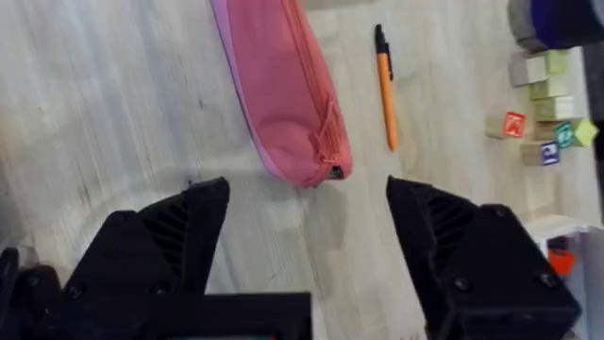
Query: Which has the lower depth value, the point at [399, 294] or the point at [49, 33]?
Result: point at [49, 33]
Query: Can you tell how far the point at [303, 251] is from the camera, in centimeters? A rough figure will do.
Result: 39
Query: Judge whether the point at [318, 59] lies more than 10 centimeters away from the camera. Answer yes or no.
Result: Yes
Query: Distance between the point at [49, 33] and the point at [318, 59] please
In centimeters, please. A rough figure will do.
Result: 25
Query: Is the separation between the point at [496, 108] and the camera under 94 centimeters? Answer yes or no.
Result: Yes
